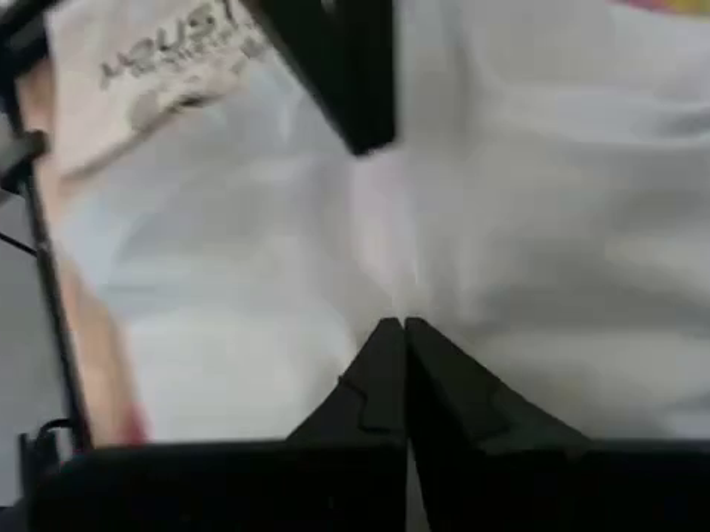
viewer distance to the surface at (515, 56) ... 23cm
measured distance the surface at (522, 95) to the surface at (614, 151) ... 5cm
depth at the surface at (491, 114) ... 22cm
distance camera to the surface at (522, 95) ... 22cm
